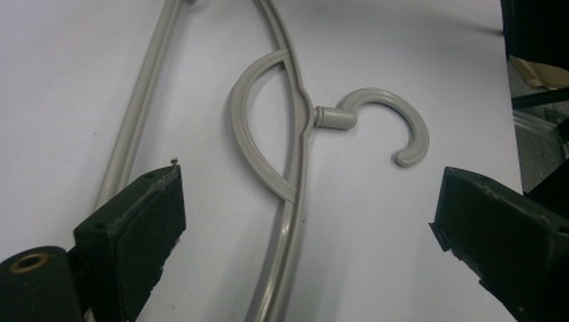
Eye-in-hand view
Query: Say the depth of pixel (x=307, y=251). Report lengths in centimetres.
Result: 14.7 centimetres
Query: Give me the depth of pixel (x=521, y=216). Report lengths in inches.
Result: 2.6 inches
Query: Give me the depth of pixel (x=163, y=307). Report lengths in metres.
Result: 0.124 metres
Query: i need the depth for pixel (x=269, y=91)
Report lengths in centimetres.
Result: 20.5 centimetres
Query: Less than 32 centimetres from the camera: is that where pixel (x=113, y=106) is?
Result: yep
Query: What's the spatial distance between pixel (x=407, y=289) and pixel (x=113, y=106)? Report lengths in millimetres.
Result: 196 millimetres
